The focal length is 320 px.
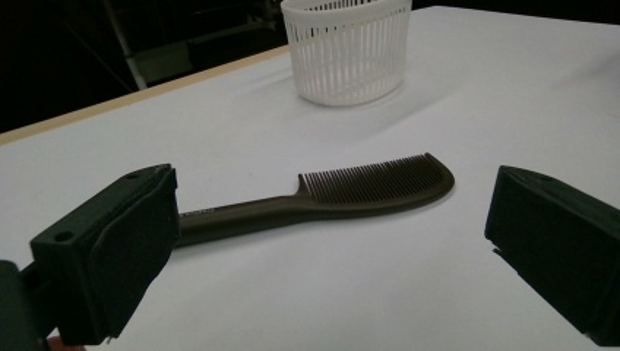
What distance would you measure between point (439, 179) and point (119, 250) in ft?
0.670

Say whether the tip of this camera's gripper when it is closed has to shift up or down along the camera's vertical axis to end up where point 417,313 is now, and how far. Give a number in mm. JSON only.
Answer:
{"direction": "down", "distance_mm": 65}

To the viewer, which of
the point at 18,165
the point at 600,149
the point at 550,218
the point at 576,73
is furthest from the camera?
the point at 576,73

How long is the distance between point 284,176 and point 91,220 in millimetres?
186

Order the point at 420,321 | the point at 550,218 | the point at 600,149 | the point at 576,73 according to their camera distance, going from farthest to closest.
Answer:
1. the point at 576,73
2. the point at 600,149
3. the point at 420,321
4. the point at 550,218

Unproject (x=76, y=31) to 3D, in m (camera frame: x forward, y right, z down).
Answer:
(1.467, -1.089, -0.673)

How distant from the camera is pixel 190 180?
254mm

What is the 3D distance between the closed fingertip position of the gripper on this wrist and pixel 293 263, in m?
0.088

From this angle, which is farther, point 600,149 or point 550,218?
point 600,149

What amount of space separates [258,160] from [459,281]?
174 millimetres

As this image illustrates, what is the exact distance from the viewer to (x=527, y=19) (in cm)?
51.6

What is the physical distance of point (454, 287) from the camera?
16.2 cm

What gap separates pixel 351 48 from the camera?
0.284 m

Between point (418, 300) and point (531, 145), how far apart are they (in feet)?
0.575

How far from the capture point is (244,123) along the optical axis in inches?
12.63

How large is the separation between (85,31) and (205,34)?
549 mm

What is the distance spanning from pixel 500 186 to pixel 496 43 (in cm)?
45.7

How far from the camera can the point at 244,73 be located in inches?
17.06

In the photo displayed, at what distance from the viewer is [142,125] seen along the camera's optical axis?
0.340 metres

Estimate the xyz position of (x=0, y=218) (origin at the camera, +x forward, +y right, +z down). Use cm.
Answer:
(23.9, -23.4, 3.2)

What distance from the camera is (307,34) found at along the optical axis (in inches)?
11.23

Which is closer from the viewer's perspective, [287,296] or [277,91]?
[287,296]

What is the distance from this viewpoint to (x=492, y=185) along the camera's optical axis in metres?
0.219

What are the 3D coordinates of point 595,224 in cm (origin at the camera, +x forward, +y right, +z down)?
(6.2, 5.6, 1.0)

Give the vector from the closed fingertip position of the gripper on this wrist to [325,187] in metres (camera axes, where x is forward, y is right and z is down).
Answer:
(0.112, 0.001, 0.007)

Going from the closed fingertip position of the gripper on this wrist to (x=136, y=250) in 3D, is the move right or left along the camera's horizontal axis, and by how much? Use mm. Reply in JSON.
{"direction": "left", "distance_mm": 50}

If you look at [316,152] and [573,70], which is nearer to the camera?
[316,152]
